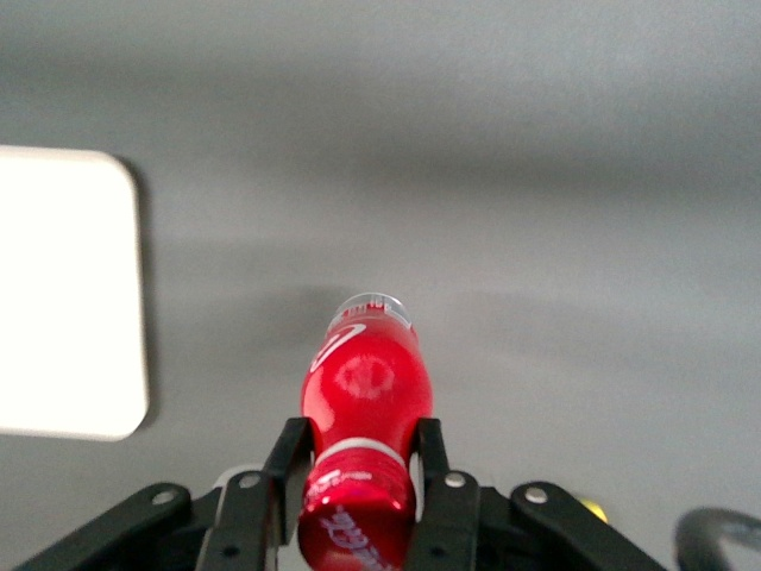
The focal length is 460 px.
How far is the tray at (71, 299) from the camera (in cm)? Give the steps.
Physical size ≈ 28.2 cm
Opposite edges: (79, 150), (79, 438)
Apparent size = 438 - 150 = 288 px
Depth = focal length · physical size / apparent size = 460 · 28.2 / 288 = 45.0 cm
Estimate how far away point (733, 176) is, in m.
0.388
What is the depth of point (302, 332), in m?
0.429
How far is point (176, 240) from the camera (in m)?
0.414
